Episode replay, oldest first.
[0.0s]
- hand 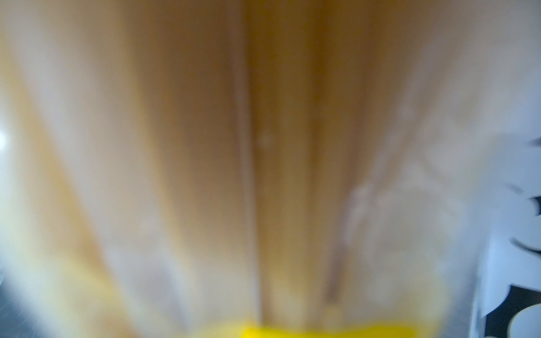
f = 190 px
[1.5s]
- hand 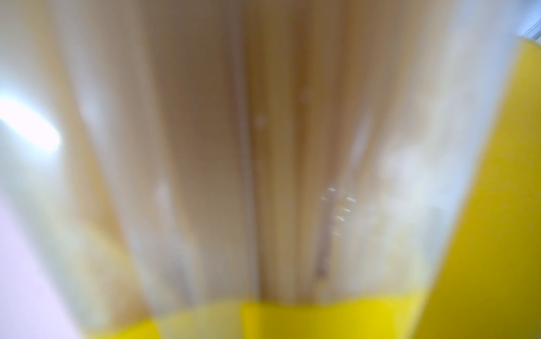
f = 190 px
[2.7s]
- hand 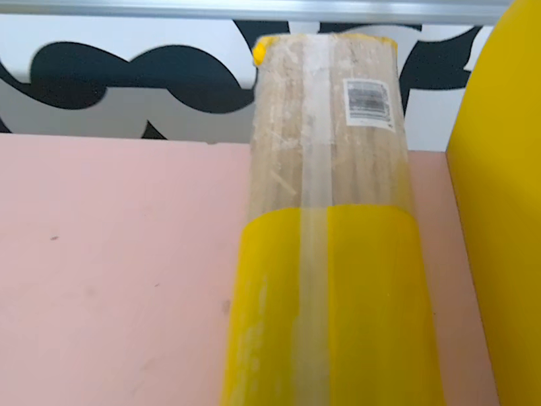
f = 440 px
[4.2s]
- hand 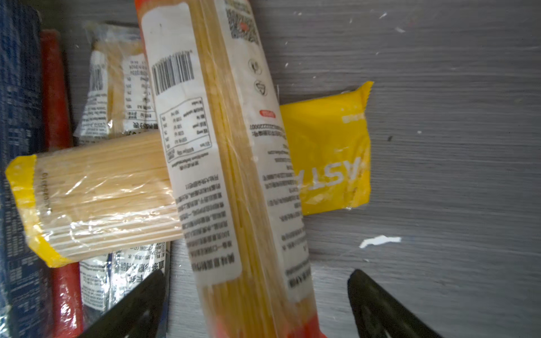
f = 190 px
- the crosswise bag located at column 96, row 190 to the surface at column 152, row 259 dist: 0.072 m
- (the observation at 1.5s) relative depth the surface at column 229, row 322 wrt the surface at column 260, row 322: 0.038 m
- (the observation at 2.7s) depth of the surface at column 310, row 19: 0.361 m
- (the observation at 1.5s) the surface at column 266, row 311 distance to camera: 0.065 m
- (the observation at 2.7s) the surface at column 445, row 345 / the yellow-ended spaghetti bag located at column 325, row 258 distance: 0.062 m
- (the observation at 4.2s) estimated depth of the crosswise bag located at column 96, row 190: 0.134 m
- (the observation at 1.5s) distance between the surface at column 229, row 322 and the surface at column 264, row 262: 0.035 m
